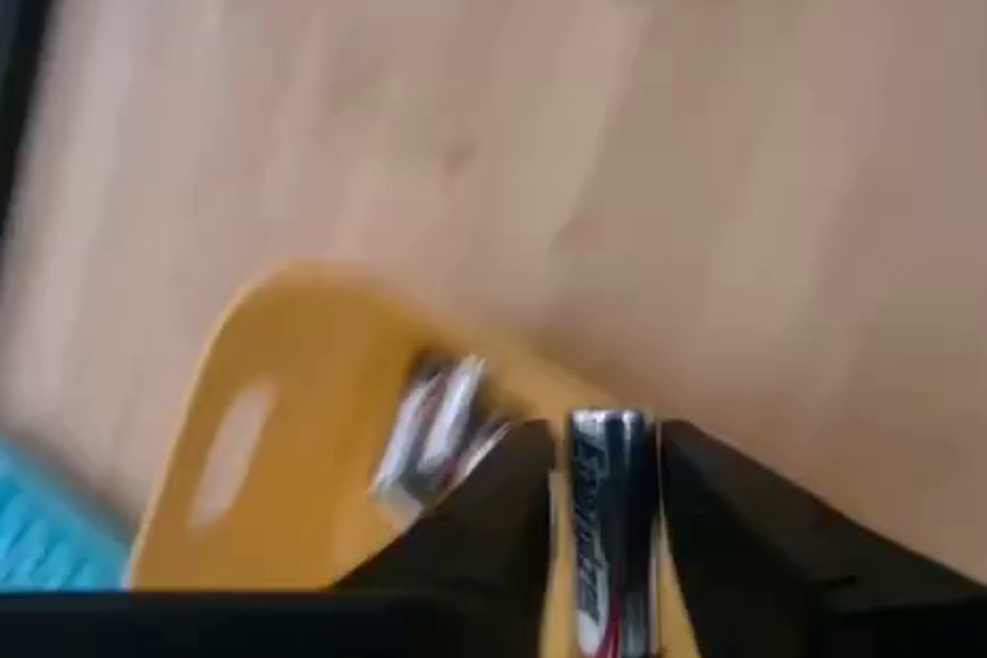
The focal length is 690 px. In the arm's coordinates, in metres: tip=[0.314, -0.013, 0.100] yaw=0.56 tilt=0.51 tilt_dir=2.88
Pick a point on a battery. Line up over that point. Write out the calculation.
Battery: pixel (610, 434)
Going straight down, the gripper lands at: (606, 457)
Gap right in the image: about 0.001 m
Gap up in the image: about 0.004 m
Image right, in the arm's axes = (cos(yaw), sin(yaw)) = (cos(0.56), sin(0.56)) = (0.847, 0.531)
Image up, in the arm's axes = (-sin(yaw), cos(yaw)) = (-0.531, 0.847)
Move = gap right * image right + gap up * image up = 0.001 * (0.847, 0.531) + 0.004 * (-0.531, 0.847) = (-0.001, 0.004) m
New position = tip + move = (0.314, -0.013) + (-0.001, 0.004) = (0.313, -0.009) m
Length of the move = sqrt((-0.001)^2 + 0.004^2) = 0.004 m
Lined up already (within 0.02 m)? 0.004 < 0.02, so yes
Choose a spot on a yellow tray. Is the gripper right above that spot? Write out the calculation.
Yellow tray: pixel (317, 342)
Going straight down, the gripper lands at: (606, 457)
Gap right in the image: about -0.102 m
Gap up in the image: about 0.019 m
Image right, in the arm's axes = (cos(yaw), sin(yaw)) = (cos(0.56), sin(0.56)) = (0.847, 0.531)
Image up, in the arm's axes = (-sin(yaw), cos(yaw)) = (-0.531, 0.847)
Move = gap right * image right + gap up * image up = -0.102 * (0.847, 0.531) + 0.019 * (-0.531, 0.847) = (-0.096, -0.038) m
New position = tip + move = (0.314, -0.013) + (-0.096, -0.038) = (0.218, -0.051) m
Length of the move = sqrt((-0.096)^2 + (-0.038)^2) = 0.103 m
Lined up (within 0.02 m)? 0.103 >= 0.02, so no
